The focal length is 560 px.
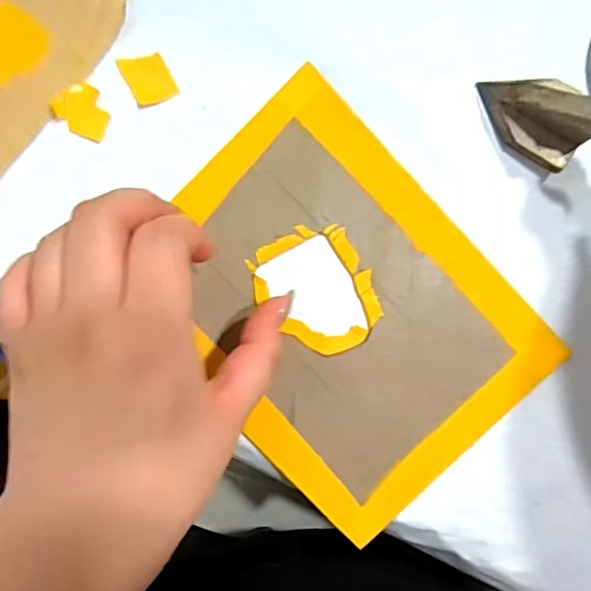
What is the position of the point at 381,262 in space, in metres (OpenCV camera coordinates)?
(0.042, -0.015, 0.287)

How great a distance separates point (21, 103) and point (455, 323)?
23.7 cm

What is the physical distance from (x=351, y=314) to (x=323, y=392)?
0.138 feet

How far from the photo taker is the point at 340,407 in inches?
11.25

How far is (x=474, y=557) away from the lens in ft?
0.959

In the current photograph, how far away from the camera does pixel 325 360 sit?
0.286 m

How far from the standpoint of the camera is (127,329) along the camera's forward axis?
0.196 m

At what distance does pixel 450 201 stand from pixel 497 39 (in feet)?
0.261

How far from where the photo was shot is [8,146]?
270mm

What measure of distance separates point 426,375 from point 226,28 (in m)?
0.196

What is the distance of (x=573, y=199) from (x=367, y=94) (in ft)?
0.379

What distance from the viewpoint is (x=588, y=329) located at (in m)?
0.297

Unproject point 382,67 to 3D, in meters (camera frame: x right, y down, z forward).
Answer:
(0.042, -0.110, 0.293)

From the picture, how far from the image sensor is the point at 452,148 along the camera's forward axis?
29.6cm

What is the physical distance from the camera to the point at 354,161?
28.7 cm

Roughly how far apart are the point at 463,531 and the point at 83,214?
243 mm

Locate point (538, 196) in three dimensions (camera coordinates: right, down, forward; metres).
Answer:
(0.121, -0.048, 0.298)

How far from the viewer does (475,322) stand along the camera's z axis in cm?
29.0
